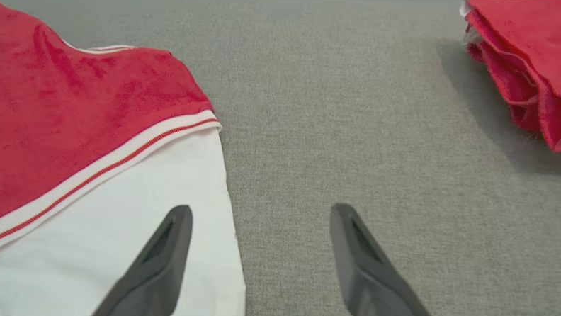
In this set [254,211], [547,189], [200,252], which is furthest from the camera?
[547,189]

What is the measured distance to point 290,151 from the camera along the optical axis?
22.7 cm

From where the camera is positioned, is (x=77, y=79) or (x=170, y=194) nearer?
(x=170, y=194)

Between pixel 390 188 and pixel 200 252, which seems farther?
pixel 390 188

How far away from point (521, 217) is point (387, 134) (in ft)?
0.30

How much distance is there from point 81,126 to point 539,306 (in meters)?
0.28

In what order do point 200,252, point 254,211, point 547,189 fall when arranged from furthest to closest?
point 547,189 → point 254,211 → point 200,252

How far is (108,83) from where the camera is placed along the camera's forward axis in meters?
0.22

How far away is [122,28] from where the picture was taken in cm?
32.2

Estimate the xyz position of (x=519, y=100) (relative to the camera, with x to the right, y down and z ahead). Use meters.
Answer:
(0.145, -0.034, 0.223)

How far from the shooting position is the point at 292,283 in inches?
6.90

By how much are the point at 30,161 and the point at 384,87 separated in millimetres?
245

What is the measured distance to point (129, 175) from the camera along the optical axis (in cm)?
20.1

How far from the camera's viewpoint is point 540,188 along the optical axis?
221 millimetres

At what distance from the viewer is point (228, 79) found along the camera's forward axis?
10.70 inches

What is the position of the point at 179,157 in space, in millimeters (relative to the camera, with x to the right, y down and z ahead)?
(-62, 0, 210)

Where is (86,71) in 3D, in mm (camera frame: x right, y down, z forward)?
(-129, -58, 228)

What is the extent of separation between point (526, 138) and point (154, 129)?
24.6cm

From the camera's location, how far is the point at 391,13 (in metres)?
0.36

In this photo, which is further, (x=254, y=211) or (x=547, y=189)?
(x=547, y=189)

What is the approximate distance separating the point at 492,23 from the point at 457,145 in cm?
8.5

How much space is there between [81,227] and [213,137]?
9.3 cm

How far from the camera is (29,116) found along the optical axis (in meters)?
0.21
